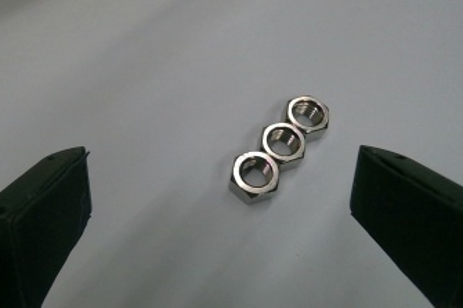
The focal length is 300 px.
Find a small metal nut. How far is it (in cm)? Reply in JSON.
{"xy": [281, 131], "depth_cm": 14.9}
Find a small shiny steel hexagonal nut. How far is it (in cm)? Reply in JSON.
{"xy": [253, 160], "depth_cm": 14.1}
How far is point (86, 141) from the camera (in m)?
0.156
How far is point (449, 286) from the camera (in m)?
0.064
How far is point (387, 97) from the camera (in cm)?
16.5
